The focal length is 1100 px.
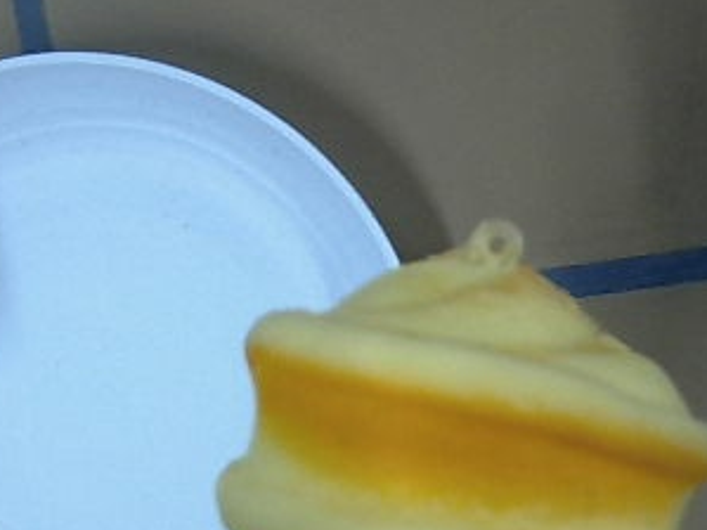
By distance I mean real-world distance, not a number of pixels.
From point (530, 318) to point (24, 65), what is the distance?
0.693ft

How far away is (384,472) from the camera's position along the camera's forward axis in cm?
12.8

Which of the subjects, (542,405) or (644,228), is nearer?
(542,405)

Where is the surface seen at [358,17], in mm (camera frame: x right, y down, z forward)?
(1, -72, 327)

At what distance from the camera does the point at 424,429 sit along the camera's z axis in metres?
0.13

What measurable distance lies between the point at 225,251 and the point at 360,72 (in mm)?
67

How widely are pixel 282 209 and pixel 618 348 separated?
0.20 m

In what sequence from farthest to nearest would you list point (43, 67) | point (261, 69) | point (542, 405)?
point (261, 69)
point (43, 67)
point (542, 405)

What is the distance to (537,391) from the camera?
12.7 centimetres

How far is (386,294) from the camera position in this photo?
5.68 inches

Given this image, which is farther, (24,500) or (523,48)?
(24,500)

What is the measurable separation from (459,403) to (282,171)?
0.20 metres

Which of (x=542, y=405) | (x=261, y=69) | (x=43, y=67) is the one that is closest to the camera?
(x=542, y=405)

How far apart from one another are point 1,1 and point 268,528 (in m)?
0.25

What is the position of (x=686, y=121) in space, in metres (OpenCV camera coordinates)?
(0.097, -0.041, 0.323)

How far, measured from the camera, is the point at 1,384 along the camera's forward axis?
1.123ft

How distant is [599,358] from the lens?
140 mm

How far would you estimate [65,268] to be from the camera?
0.34 metres

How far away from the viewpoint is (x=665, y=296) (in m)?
0.33

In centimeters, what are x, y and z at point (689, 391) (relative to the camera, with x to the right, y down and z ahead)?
(10.1, 3.8, 32.9)

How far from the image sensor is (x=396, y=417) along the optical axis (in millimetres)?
126

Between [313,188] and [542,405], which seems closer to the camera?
[542,405]

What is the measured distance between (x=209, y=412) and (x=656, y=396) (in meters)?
0.22
